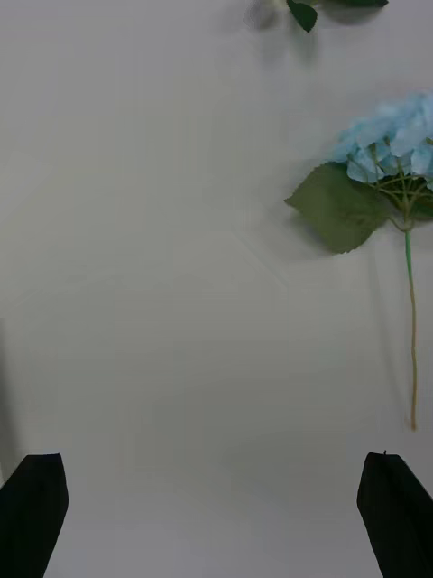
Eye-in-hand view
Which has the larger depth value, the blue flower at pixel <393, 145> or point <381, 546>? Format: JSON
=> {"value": "blue flower at pixel <393, 145>"}
